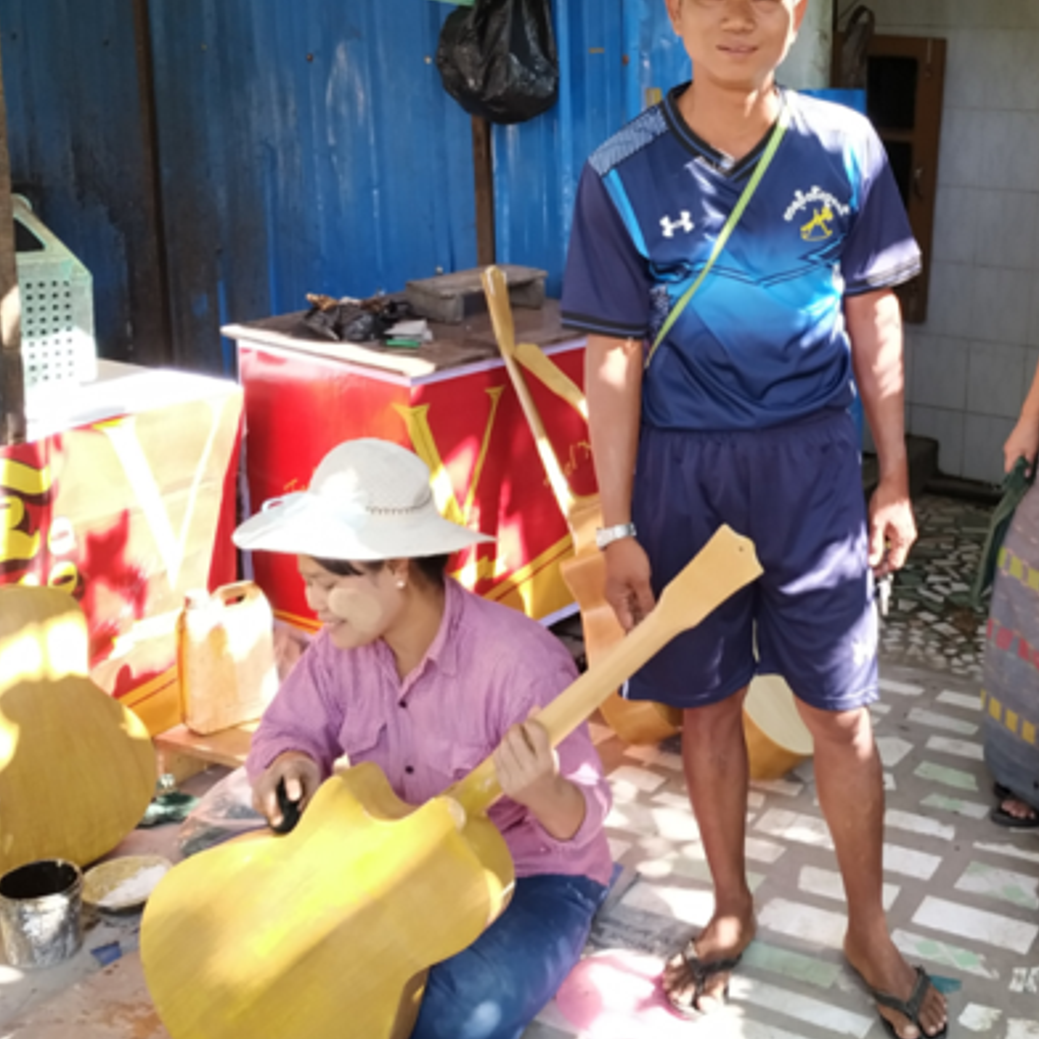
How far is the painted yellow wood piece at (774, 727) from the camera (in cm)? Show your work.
Opposite edges: (769, 675), (782, 777)
Real size ≈ 28.2 cm
Apparent size = √((782 − 769)² + (777 − 675)²) = 103 px
Focal length ≈ 1480 px
Distance from the camera = focal length × real size / apparent size = 1480 × 28.2 / 103 = 405.2 cm
